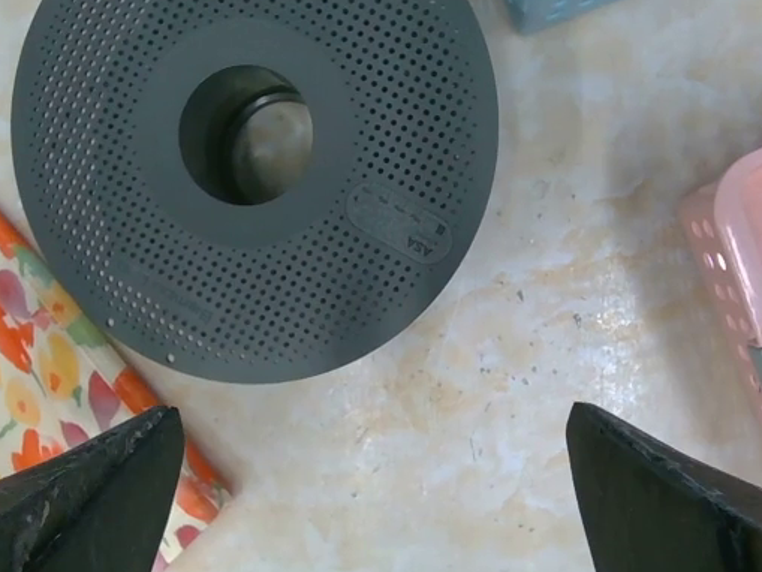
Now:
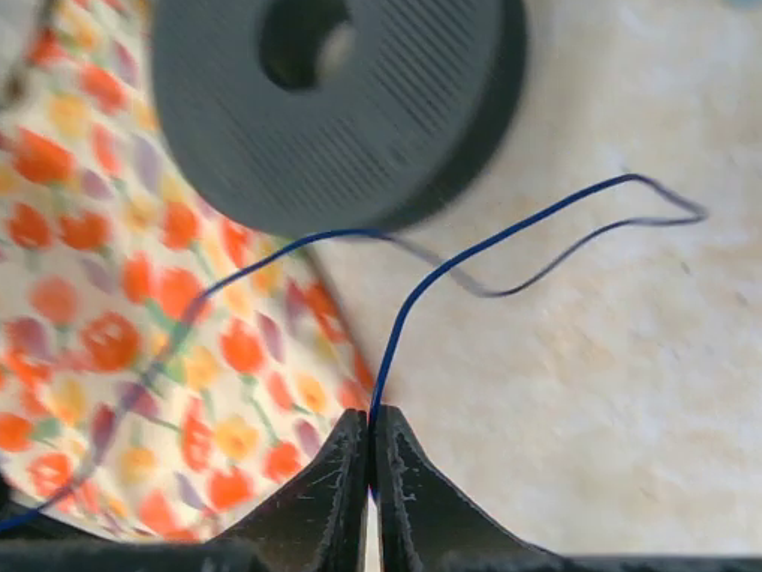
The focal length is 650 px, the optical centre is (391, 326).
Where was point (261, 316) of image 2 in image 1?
[62, 423]
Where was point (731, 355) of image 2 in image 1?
[576, 373]
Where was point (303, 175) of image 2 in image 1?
[88, 256]
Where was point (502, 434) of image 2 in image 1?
[367, 498]
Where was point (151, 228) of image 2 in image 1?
out of view
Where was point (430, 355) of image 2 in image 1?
[273, 429]
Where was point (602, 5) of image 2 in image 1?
hidden
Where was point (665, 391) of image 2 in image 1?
[521, 420]
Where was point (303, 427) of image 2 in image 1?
hidden
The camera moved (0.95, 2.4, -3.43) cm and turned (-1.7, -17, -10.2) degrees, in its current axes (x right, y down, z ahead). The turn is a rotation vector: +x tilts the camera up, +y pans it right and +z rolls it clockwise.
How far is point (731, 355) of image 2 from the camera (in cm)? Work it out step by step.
Same point in image 1: (576, 373)
Lens distortion: small
Corrected for the turn = (576, 373) rotated by (1.7, 17, 10.2) degrees = (797, 414)
Shift in x = 797 - 731 = 66 px
Pixels from centre = 797 - 391 = 406 px
Depth = (focal length * move right - pixels from centre * move ahead) / shift = (650 * 0.95 - 406 * (-3.43)) / 66 = (617.5 - (-1392.58)) / 66 = 2010.08 / 66 = 30.5 cm
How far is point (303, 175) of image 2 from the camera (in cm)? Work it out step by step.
Same point in image 1: (88, 256)
Lens distortion: small
Corrected for the turn = (88, 256) rotated by (1.7, 17, 10.2) degrees = (315, 211)
Shift in y = 211 - 175 = 36 px
Pixels from centre = 211 - 326 = -115 px
Depth = (focal length * move down - pixels from centre * move ahead) / shift = (650 * 2.4 - (-115) * (-3.43)) / 36 = (1560 - 394.45) / 36 = 1165.55 / 36 = 32.4 cm
